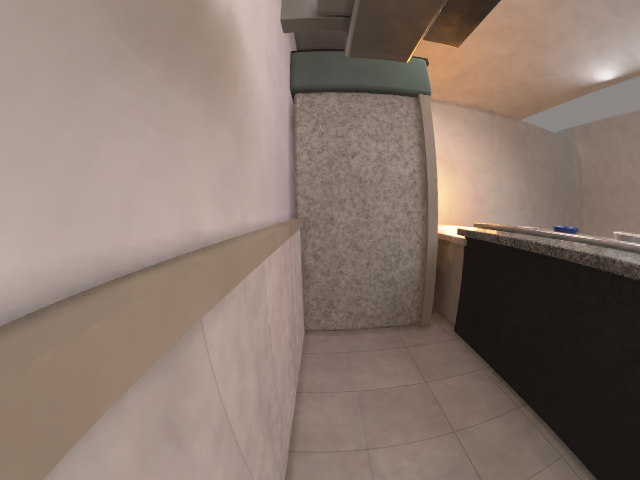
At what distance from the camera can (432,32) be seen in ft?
1.420

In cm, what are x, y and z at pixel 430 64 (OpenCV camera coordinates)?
(143.0, -227.1, 233.1)

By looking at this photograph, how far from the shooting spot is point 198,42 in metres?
0.331

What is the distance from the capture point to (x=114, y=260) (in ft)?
0.685

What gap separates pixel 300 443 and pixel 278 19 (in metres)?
2.375

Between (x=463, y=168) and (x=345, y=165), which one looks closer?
(x=345, y=165)

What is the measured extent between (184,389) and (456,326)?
2.154 metres

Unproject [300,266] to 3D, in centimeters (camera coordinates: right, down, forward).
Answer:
(-15.3, 20.8, 189.1)

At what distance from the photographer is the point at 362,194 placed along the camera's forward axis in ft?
6.248

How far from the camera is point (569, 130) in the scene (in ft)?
11.160

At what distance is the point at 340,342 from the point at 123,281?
6.168 ft

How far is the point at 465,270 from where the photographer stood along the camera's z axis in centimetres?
171.5

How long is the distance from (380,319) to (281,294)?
135.0cm

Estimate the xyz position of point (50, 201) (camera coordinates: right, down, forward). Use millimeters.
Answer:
(-240, -34, 116)

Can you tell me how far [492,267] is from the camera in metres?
1.357

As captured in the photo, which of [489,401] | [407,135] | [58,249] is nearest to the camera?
[58,249]

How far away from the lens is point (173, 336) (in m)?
0.198

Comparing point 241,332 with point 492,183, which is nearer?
point 241,332

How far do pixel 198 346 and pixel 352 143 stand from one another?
1.875 meters

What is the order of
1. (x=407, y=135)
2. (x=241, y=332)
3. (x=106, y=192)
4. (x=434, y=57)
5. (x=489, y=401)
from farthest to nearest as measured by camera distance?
(x=434, y=57), (x=407, y=135), (x=489, y=401), (x=241, y=332), (x=106, y=192)

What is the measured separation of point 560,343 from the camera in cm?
68.5

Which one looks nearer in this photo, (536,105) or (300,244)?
(300,244)

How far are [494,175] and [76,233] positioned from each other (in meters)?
4.918
